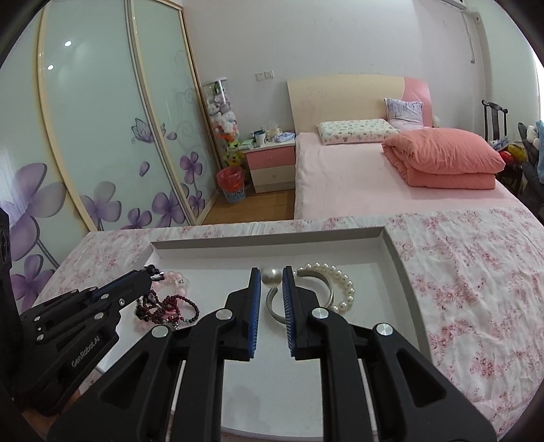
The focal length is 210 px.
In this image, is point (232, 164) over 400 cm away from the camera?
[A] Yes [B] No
B
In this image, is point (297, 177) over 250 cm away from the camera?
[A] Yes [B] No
B
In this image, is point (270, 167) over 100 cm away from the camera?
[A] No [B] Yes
B
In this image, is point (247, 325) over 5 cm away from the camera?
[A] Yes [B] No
A
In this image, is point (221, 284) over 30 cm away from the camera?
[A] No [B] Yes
A
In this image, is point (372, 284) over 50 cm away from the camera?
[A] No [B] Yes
A
